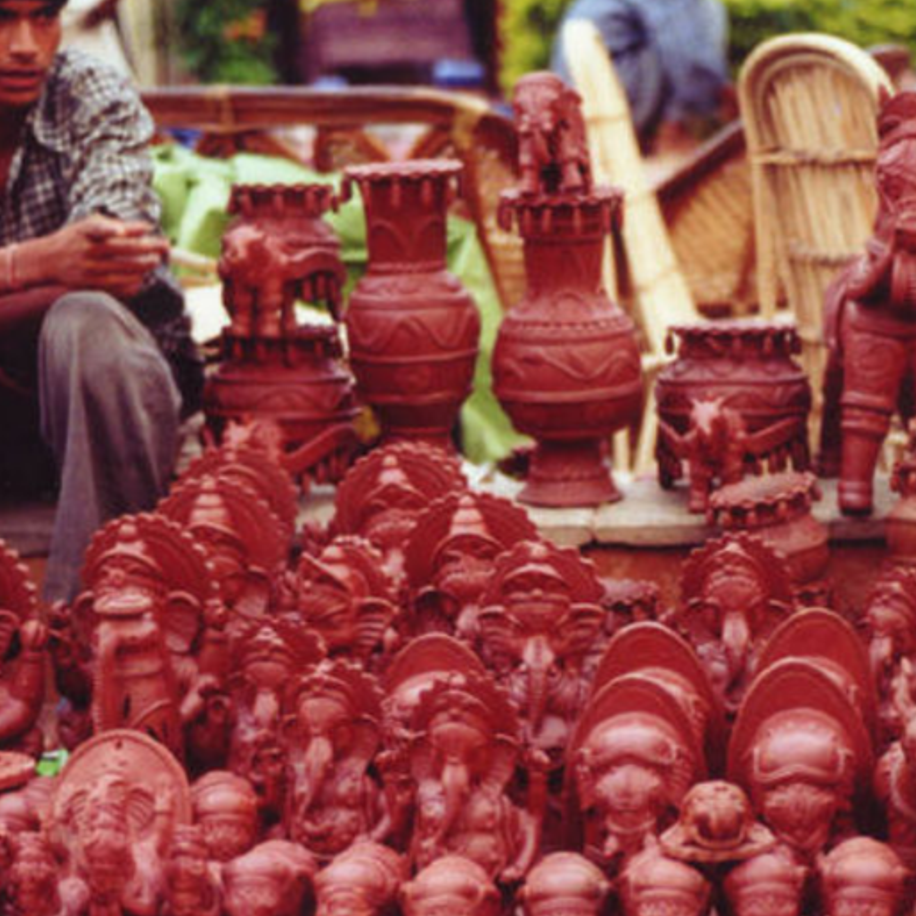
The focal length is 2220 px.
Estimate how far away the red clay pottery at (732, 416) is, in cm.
369.3
